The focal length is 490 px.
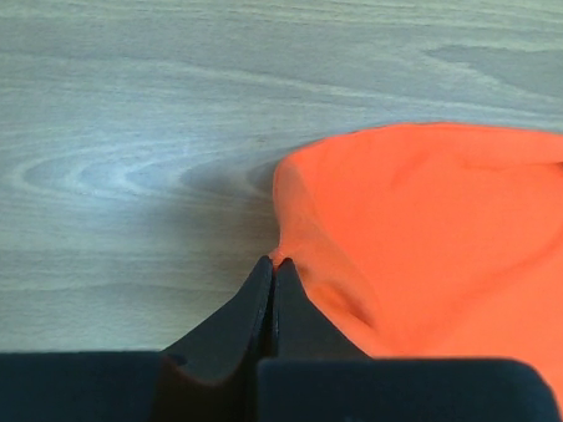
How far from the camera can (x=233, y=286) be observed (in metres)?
0.268

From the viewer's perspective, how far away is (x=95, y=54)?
9.88 inches

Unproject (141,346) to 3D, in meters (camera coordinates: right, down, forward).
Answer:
(-0.074, 0.072, 0.260)

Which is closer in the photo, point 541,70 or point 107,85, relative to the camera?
point 107,85

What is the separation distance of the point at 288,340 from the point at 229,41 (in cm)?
21.4

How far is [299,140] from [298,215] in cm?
4.5

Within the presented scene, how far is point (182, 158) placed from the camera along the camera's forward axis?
26.1 cm

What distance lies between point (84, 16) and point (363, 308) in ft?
0.691

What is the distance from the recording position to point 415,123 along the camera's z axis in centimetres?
28.2

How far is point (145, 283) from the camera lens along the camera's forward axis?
0.259 meters

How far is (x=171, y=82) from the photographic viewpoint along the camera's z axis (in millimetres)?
258

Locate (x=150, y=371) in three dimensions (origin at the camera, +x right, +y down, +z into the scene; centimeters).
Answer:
(-0.9, 1.2, 3.5)

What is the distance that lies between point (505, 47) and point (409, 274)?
15.1 centimetres

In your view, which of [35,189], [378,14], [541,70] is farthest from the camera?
[541,70]

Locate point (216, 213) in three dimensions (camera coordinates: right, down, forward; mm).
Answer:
(-35, 1, 265)

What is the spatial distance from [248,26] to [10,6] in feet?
0.389

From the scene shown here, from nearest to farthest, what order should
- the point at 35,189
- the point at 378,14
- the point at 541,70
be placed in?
the point at 35,189 < the point at 378,14 < the point at 541,70

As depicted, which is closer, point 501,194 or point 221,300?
point 221,300

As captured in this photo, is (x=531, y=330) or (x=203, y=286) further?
(x=531, y=330)

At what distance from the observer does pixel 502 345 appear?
295 millimetres

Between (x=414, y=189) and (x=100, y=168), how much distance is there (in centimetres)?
17.2

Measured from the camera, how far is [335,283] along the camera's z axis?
0.848 ft

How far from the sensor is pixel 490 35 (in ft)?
0.952
